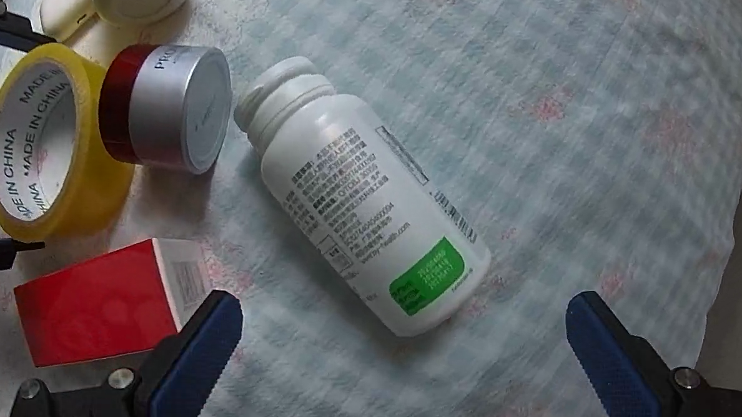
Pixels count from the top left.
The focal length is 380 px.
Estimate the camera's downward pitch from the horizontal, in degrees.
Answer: 88
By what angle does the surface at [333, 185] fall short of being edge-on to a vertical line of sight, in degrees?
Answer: 79
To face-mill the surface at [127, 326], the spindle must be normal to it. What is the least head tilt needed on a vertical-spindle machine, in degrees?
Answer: 3
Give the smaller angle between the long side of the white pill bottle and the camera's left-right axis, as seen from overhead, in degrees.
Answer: 49
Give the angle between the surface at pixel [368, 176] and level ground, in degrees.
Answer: 12
